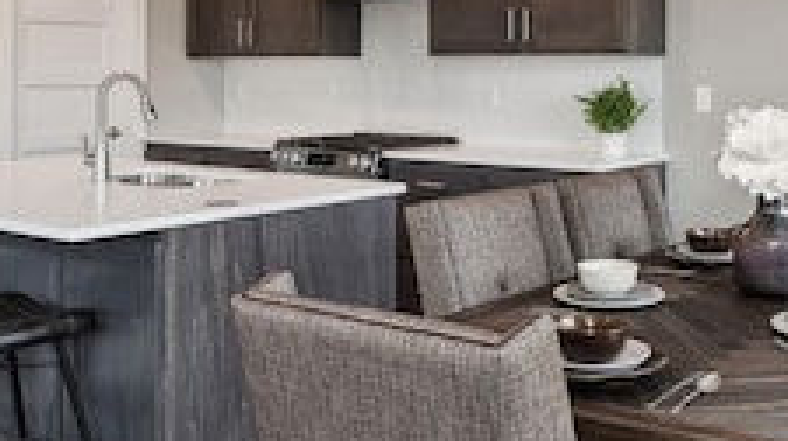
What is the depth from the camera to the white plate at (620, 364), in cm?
174.5
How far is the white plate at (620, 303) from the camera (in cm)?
227.5
